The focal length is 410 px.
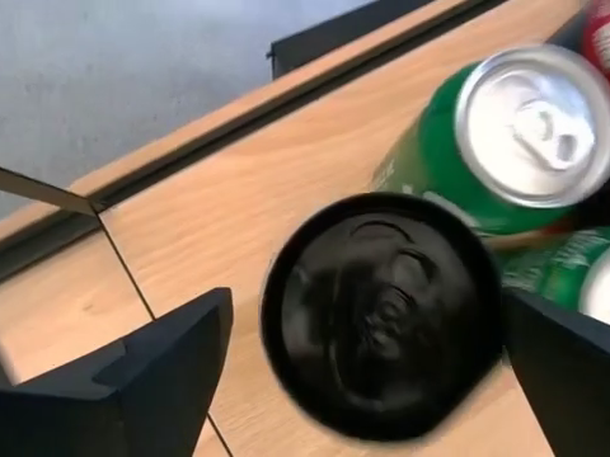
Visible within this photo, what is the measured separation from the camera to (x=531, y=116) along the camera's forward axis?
0.423 feet

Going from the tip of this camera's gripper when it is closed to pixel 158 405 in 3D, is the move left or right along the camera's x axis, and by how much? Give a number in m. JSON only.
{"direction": "left", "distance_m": 0.040}

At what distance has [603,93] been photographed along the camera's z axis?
13.1 centimetres

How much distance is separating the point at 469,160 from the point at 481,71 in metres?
0.029

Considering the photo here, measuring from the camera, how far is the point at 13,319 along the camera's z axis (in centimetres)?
27.3

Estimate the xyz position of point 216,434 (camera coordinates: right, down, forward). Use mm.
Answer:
(-50, 118, 235)

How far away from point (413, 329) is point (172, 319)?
51mm

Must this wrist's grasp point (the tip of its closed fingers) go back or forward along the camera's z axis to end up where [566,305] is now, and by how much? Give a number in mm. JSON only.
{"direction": "forward", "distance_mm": 20}

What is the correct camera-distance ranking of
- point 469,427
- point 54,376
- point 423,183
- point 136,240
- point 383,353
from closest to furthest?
1. point 54,376
2. point 383,353
3. point 423,183
4. point 136,240
5. point 469,427

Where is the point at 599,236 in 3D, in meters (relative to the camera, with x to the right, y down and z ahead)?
(0.100, 0.003, 0.135)

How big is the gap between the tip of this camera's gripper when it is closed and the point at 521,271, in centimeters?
8.3

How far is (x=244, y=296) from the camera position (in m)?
0.239

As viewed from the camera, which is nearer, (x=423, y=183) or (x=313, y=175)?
(x=423, y=183)

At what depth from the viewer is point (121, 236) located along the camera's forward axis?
23.7cm

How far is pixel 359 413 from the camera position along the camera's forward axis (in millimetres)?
86

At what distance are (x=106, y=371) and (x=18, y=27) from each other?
3.904ft

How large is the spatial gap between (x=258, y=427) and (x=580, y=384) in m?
0.196

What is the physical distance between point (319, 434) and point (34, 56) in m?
1.075

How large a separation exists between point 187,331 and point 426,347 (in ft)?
0.163

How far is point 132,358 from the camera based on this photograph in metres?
0.068

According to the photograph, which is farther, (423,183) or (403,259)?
(423,183)

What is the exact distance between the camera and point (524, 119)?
0.129 m

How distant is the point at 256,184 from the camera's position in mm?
245

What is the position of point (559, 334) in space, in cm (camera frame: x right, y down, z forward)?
(5.0, 2.1, 7.8)

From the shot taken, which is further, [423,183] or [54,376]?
[423,183]

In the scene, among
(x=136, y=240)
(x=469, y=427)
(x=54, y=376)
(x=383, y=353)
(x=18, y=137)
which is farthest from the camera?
(x=18, y=137)

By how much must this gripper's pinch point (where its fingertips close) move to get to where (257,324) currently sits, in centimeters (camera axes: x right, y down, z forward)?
(-4.2, 3.5, 12.9)
